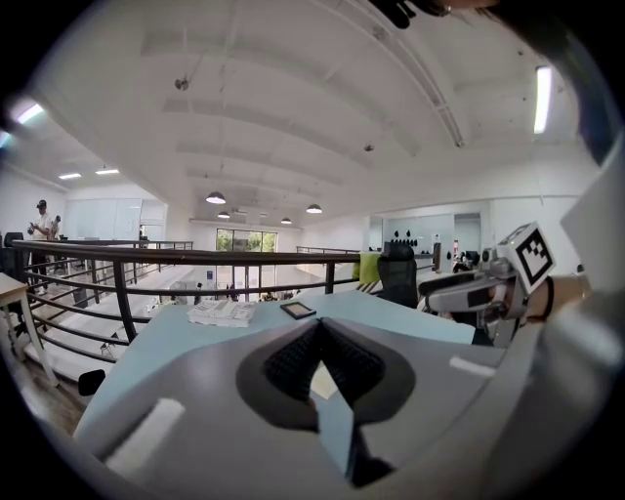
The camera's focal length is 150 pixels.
How far is it from the surface at column 430, row 188 over to the surface at column 294, row 136, in meters? Answer: 3.48
The surface at column 281, row 243 and the surface at column 375, row 173: which is further from the camera? Answer: surface at column 281, row 243
Camera-to-surface at column 282, row 233 range, in meters? Answer: 6.36
Depth estimate for the surface at column 430, row 188, please. (in meters) Answer: 2.92
